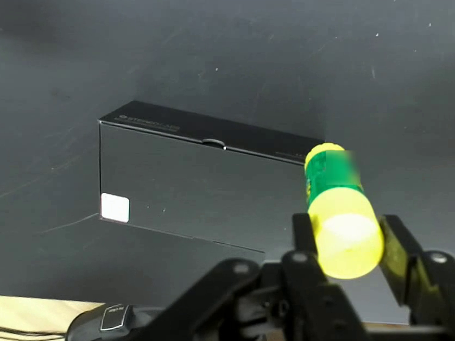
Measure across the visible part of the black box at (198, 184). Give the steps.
True size ≈ 11.9 cm
Opposite edges: (187, 236), (213, 118)
Size in the image = √((213 - 187)² + (236 - 118)²) = 121 px
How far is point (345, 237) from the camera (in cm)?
15.8
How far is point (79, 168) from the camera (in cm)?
44.8
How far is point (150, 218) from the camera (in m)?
0.38
